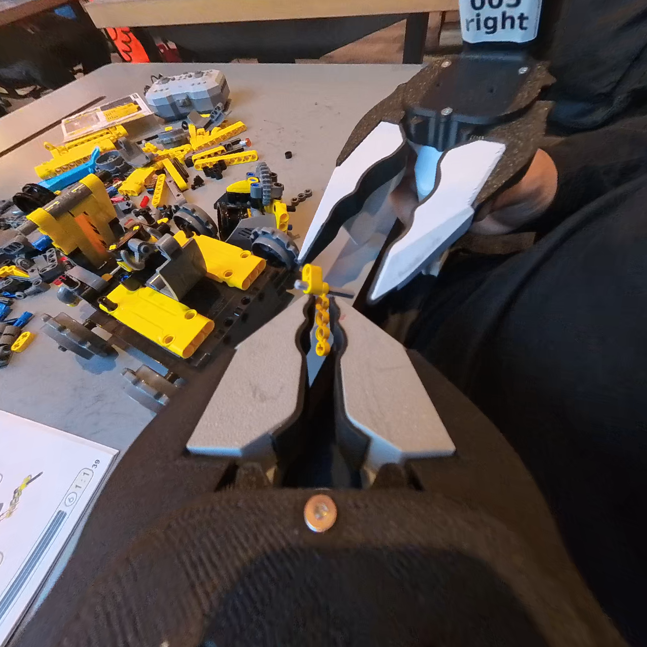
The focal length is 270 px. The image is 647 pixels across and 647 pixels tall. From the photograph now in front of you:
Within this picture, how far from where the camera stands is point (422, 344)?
19.7 cm

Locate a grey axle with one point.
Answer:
(341, 293)

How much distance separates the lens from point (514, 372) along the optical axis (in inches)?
4.76

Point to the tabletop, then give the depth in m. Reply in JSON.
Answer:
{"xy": [325, 101], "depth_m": 0.358}

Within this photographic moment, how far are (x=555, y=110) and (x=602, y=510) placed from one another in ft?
2.85

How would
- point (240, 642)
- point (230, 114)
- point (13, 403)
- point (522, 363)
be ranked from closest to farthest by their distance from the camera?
point (240, 642)
point (522, 363)
point (13, 403)
point (230, 114)

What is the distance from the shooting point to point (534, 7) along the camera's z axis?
5.00 inches

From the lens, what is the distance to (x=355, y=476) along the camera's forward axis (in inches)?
5.37

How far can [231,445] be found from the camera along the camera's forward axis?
6.5 cm

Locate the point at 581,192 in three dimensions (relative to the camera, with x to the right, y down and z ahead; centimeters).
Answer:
(18.5, -9.4, 19.5)

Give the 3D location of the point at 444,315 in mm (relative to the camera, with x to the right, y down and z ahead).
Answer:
(90, -6, 200)

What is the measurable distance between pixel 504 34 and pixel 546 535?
8.70 inches

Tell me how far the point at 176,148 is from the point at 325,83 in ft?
0.77

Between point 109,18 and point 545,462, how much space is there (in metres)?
0.92

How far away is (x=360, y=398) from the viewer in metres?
0.08

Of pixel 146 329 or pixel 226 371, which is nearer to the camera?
pixel 226 371

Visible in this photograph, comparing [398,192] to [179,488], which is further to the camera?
[398,192]

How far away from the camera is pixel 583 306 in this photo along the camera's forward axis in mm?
110

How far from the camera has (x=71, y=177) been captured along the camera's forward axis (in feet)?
1.05
